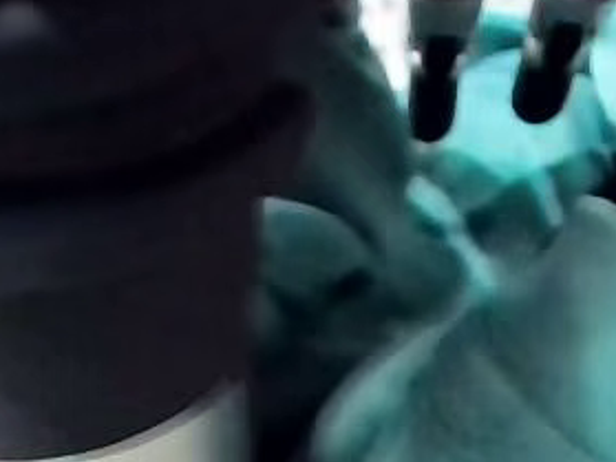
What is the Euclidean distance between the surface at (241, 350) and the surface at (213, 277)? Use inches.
0.4 in
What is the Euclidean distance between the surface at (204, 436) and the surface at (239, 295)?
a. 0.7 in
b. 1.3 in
a
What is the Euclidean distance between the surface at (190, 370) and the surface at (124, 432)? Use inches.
0.3 in
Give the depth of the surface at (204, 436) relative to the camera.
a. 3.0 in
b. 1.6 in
a
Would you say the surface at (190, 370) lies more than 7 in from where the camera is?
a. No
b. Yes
a
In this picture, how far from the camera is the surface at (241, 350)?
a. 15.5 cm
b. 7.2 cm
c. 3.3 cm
b
